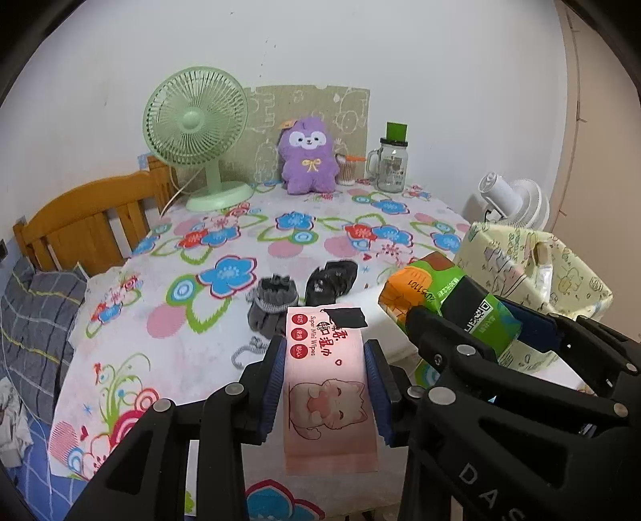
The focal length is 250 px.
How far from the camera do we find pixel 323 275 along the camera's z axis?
24.3 centimetres

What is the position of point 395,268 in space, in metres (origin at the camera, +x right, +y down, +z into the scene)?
(0.101, -0.016, 0.333)

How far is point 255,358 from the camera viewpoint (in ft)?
0.71

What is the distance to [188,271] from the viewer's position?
320 millimetres

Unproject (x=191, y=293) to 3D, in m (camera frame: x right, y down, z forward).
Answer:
(-0.169, 0.017, 0.285)

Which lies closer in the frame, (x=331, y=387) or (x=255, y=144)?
(x=331, y=387)

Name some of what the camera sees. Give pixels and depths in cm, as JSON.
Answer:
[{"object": "desk", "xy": [180, 321], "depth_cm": 24.7}, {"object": "wipes", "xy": [329, 395], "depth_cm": 10.2}]

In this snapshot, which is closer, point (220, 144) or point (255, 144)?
point (220, 144)

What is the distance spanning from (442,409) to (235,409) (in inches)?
2.42

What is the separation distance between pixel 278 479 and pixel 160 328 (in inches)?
8.13

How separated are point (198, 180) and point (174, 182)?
7.3cm

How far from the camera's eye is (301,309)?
0.14 meters

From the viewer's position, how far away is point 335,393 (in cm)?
10.2

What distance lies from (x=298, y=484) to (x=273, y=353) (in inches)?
4.57

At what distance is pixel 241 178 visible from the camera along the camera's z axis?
2.094ft

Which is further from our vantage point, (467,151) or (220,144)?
(467,151)

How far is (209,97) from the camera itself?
0.32m

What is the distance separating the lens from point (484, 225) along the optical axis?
23.4 cm
